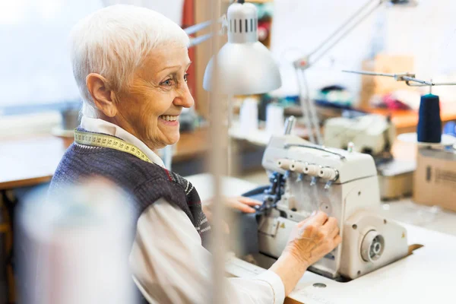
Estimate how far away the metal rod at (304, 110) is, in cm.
214.1
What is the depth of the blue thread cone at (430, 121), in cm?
161.8
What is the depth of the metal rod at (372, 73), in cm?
165.2
